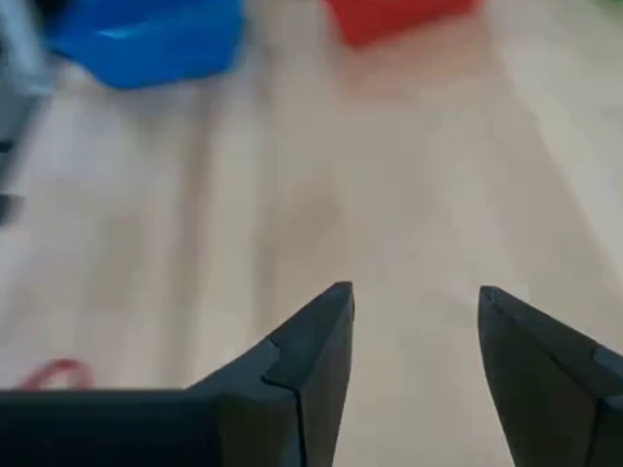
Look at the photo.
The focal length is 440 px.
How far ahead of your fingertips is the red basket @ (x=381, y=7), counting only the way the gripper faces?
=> 30.2 cm
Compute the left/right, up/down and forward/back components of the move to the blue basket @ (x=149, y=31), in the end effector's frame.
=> left 19.9 cm, up 7.9 cm, forward 29.5 cm
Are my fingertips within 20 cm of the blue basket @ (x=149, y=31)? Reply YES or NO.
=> NO
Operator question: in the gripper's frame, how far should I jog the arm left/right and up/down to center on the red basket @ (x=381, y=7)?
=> left 0.8 cm, up 9.7 cm
